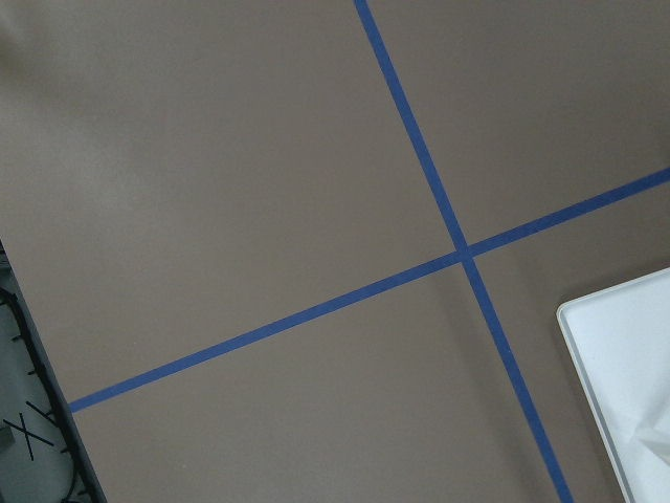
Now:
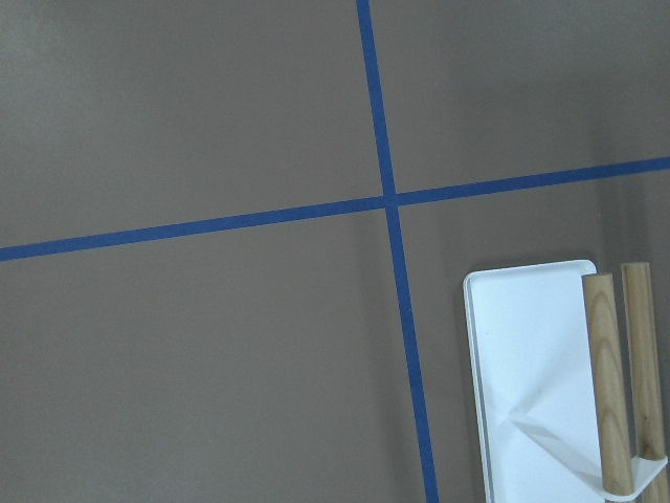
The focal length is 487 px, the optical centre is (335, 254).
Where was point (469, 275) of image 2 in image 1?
[561, 306]
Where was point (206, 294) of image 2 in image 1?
[320, 376]
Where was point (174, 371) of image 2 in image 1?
[310, 447]
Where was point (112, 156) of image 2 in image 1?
[213, 276]
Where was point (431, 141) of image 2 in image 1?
[490, 188]
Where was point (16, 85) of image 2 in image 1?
[123, 237]
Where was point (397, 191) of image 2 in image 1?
[468, 243]
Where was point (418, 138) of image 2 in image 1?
[476, 189]
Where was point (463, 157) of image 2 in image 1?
[526, 195]
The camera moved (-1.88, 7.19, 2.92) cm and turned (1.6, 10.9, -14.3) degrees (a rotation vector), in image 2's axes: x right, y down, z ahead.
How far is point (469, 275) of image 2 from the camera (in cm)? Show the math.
Match in image 1: (561, 306)
Lens distortion: small
Corrected for the turn = (561, 306) rotated by (-1.6, -10.9, 14.3) degrees = (438, 356)
Disparity in y = 356 - 275 = 81 px
Pixels from centre = 356 - 254 = 102 px
Depth = (focal length * move down - pixels from centre * move ahead) / disparity = (487 * 7.19 - 102 * 2.92) / 81 = (3501.53 - 297.84) / 81 = 3203.69 / 81 = 39.6 cm
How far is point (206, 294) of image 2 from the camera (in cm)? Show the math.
Match in image 1: (320, 376)
Lens distortion: small
Corrected for the turn = (320, 376) rotated by (-1.6, -10.9, 14.3) degrees = (193, 375)
Disparity in y = 375 - 294 = 81 px
Pixels from centre = 375 - 254 = 121 px
Depth = (focal length * move down - pixels from centre * move ahead) / disparity = (487 * 7.19 - 121 * 2.92) / 81 = (3501.53 - 353.32) / 81 = 3148.21 / 81 = 38.9 cm
